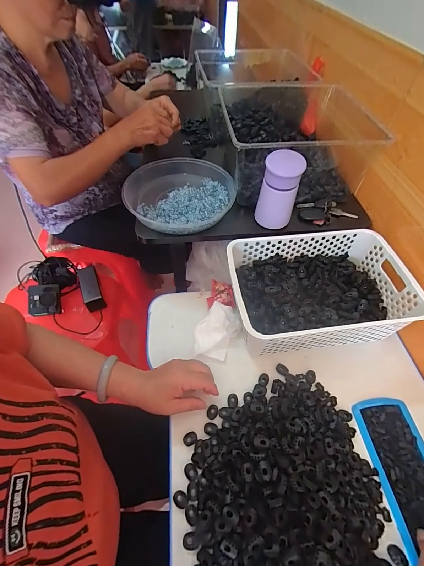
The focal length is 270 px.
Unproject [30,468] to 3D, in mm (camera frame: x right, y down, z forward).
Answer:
(-183, 186, 270)

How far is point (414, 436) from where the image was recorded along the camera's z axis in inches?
16.55

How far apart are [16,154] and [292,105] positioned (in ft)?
2.319

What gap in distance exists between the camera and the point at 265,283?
503mm

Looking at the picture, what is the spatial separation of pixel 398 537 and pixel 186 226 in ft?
1.824

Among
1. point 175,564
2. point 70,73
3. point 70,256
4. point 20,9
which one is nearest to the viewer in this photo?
point 175,564

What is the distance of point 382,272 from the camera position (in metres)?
0.533

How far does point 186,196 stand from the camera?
0.553m

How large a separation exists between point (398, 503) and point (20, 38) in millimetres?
1200

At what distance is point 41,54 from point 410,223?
0.965 metres

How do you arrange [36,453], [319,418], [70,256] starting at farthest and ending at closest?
[70,256]
[319,418]
[36,453]

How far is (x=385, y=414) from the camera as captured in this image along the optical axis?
0.437 meters

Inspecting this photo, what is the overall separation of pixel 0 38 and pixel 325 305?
35.94 inches

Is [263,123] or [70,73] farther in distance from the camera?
[70,73]

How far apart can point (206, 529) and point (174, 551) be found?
0.049 m

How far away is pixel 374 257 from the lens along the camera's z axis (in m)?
0.545

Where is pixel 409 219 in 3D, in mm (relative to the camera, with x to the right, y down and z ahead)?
(381, -122, 519)

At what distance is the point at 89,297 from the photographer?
0.767 meters

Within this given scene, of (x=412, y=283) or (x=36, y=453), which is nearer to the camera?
(x=36, y=453)

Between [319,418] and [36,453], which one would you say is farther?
[319,418]

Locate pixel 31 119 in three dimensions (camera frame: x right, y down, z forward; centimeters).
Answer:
(-40.1, -36.2, 59.5)

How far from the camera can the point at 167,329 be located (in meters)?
0.537

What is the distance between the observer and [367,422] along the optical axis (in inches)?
17.12
